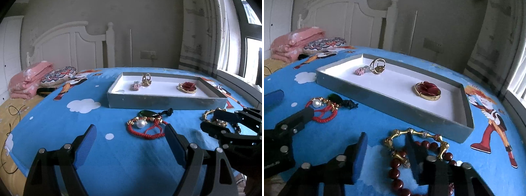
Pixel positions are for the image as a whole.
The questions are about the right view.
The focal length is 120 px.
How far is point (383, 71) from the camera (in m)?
0.303
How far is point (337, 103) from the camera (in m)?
0.178
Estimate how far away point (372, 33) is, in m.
0.931
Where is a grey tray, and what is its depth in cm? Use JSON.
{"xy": [385, 103], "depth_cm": 16.7}
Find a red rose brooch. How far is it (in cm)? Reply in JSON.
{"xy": [428, 91], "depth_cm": 22.3}
